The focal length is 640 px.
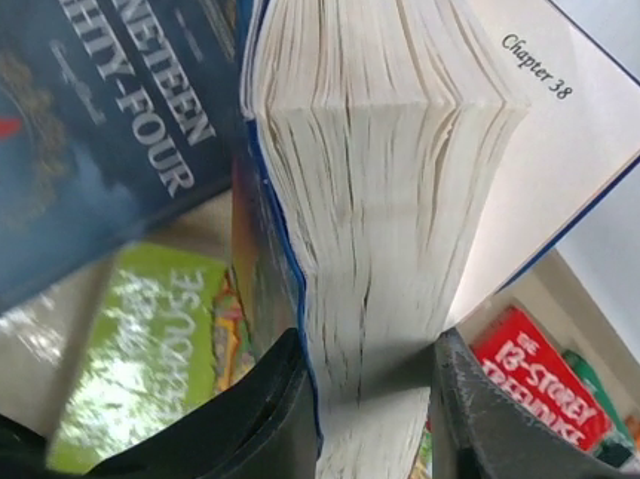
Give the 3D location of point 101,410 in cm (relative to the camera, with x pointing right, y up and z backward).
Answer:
(-10.9, -8.7, -34.3)

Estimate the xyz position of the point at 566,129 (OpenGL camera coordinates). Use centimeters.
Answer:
(5.1, 2.3, -12.5)

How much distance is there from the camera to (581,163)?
12.5 cm

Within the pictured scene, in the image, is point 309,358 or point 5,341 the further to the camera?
point 5,341

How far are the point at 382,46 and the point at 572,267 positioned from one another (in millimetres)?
335

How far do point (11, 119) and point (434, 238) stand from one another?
0.226 meters

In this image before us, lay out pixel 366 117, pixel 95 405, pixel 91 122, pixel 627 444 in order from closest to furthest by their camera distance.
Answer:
pixel 366 117
pixel 91 122
pixel 95 405
pixel 627 444

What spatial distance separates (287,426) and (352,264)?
32 mm

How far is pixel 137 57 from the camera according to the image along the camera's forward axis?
0.949ft

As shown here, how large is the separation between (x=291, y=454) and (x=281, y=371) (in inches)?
0.70

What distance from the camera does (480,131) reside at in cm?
10.2

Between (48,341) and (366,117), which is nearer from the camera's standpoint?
(366,117)

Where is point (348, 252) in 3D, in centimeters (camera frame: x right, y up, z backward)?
(0.5, -0.2, -11.1)

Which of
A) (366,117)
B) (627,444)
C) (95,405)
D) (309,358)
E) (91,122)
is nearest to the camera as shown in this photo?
(366,117)

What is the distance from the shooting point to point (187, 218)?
35.6cm

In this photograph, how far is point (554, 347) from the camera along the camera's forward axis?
506mm

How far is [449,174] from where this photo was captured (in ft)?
0.346

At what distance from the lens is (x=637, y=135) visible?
12.3 cm

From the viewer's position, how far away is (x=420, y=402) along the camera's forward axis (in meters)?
0.138

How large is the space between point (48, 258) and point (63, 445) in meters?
0.108

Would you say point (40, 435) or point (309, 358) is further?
point (40, 435)

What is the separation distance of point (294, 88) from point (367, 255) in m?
0.031

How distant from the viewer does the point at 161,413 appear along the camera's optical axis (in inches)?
13.98
